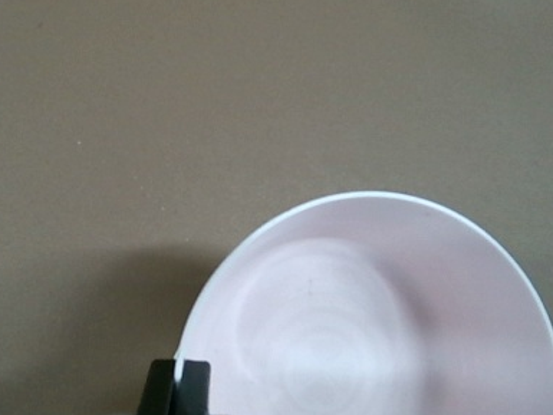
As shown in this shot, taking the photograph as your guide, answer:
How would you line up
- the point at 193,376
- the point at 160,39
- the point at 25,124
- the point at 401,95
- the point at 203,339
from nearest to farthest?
the point at 193,376 < the point at 203,339 < the point at 25,124 < the point at 160,39 < the point at 401,95

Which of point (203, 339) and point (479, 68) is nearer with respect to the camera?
point (203, 339)

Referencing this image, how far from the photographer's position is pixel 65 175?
225mm

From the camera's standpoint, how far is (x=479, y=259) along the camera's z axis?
18.7 centimetres

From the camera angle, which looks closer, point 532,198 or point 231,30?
point 231,30

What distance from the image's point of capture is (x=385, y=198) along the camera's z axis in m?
0.173

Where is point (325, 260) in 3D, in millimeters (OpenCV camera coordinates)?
(18, 20, 211)

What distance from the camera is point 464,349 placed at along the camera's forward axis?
204mm

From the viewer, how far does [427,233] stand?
188 millimetres

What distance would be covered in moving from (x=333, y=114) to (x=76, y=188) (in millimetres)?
126

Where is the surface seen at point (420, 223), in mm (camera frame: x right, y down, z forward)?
(45, 5, 184)

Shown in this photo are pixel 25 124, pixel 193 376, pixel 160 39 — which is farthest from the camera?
pixel 160 39

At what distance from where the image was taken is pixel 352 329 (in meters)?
0.216

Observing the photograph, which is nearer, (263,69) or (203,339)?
(203,339)

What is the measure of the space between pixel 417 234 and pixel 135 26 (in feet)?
0.502

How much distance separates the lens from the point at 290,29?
273 millimetres

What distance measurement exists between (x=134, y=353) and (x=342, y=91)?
15.7cm

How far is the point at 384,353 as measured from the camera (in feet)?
0.710

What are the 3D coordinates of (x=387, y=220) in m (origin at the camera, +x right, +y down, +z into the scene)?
(0.036, 0.004, 0.187)

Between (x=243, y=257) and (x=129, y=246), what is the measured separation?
74mm

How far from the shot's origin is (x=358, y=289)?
0.215 meters

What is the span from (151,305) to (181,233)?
0.033 meters
